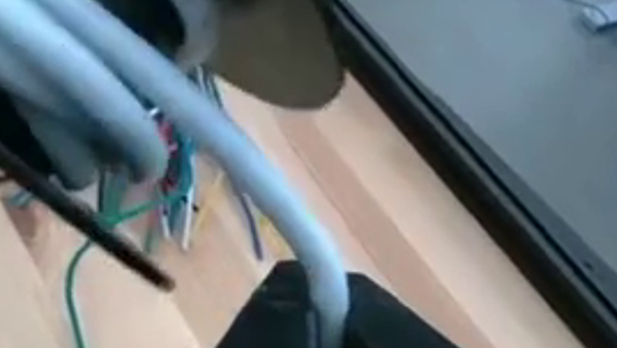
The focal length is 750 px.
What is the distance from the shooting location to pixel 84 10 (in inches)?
3.10

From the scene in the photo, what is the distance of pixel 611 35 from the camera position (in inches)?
93.32

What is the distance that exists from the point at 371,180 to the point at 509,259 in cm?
8.4

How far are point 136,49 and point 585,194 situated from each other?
6.035ft

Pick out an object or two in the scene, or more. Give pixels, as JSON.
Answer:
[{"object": "white cord", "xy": [10, 10]}]

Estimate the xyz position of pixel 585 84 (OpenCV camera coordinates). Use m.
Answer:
(0.766, -0.250, 2.124)

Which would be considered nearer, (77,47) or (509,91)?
(77,47)

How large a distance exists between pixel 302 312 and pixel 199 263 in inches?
9.44

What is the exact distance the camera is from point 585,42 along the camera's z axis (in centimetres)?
227.3

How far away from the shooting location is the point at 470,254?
0.394 meters

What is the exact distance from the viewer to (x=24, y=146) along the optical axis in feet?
0.292

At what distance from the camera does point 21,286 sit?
0.282 m

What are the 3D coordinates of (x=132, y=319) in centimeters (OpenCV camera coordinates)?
(-7.1, 5.8, 29.3)

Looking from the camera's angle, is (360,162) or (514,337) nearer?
(514,337)

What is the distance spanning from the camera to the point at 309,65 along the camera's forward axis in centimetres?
9.2

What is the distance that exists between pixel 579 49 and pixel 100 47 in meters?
2.327

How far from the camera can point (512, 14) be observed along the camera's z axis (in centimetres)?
221.8
